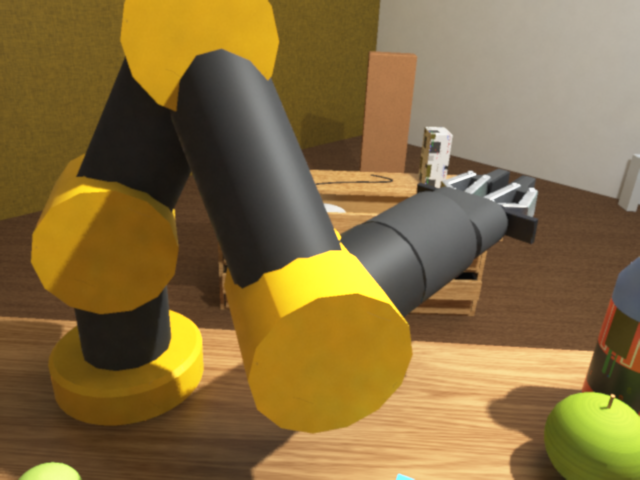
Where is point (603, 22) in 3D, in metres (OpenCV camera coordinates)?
(1.452, -1.114, 2.742)

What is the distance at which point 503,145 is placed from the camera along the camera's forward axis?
3302 millimetres

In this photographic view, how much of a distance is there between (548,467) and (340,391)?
0.20 m

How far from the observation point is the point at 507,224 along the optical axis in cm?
41.7

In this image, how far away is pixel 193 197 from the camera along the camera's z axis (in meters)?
2.67

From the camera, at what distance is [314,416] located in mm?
295

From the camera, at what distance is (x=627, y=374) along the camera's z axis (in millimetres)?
392

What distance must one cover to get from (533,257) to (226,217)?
2137 millimetres

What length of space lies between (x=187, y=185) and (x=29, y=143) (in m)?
0.77

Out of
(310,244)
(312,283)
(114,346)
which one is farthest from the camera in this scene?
(114,346)

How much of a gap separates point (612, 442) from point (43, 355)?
0.46 m

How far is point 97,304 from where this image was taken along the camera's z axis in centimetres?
36.7

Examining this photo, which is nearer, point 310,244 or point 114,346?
point 310,244

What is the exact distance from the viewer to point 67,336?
0.45 m

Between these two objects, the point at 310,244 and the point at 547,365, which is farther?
the point at 547,365

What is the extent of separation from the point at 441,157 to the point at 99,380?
4.502 feet

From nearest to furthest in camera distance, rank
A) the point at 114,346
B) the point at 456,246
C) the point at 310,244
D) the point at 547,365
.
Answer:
the point at 310,244
the point at 456,246
the point at 114,346
the point at 547,365

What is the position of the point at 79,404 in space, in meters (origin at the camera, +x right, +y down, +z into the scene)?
(-0.179, 0.122, 0.397)

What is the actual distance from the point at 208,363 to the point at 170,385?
0.226 feet

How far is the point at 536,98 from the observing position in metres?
3.08

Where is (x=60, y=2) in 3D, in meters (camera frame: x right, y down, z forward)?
(-1.076, -0.985, 2.220)

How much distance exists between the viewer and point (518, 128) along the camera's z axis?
3.21 m

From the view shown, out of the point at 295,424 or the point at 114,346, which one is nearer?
the point at 295,424
